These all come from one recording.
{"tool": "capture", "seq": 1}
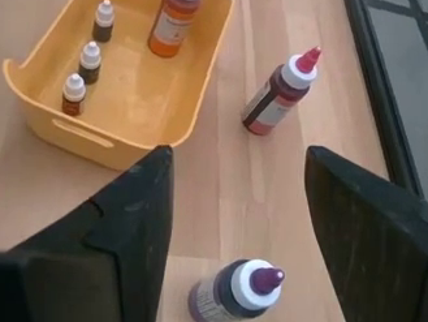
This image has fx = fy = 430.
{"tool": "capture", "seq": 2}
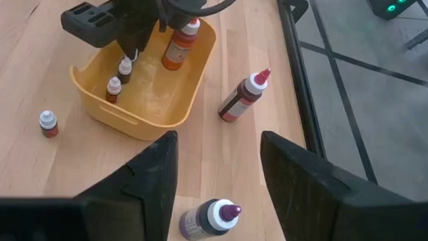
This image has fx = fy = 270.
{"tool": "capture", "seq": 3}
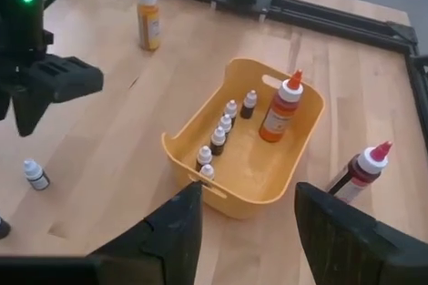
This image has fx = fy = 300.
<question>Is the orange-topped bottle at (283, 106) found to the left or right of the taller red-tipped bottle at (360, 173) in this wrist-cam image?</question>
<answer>left</answer>
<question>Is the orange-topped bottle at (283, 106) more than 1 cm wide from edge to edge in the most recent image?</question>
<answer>yes</answer>
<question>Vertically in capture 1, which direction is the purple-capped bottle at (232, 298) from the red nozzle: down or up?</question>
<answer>down</answer>
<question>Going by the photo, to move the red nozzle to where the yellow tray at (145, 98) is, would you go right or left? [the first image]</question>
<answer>left</answer>
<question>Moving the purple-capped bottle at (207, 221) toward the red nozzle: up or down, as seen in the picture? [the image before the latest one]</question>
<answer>up</answer>
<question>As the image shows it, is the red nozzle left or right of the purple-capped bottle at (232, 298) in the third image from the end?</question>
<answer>right</answer>
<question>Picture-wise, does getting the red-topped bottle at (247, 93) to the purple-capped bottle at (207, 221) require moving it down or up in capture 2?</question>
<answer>down</answer>
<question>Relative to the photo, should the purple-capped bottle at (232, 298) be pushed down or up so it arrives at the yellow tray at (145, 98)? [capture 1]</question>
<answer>up</answer>
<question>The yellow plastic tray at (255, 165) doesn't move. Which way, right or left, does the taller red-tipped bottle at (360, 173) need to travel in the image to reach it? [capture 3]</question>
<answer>left</answer>
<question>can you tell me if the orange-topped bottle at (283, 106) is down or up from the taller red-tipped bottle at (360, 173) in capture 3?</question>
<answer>up</answer>
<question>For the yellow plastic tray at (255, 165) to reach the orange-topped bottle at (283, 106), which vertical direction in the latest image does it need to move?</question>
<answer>up</answer>
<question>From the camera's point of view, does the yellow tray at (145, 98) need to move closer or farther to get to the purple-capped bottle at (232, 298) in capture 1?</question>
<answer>closer</answer>
